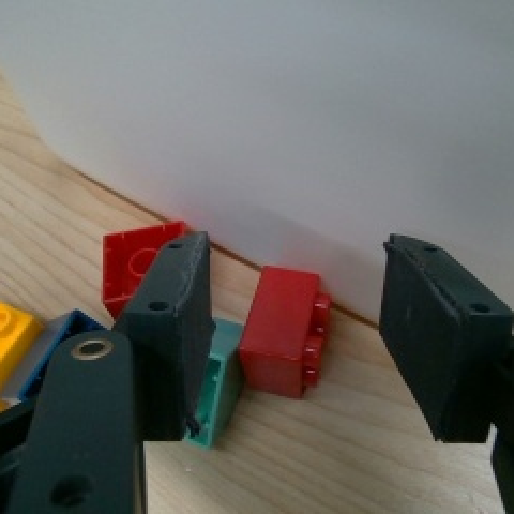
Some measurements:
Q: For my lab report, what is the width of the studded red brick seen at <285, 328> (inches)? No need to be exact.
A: 1 in.
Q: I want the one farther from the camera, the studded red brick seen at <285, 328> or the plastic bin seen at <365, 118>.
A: The studded red brick.
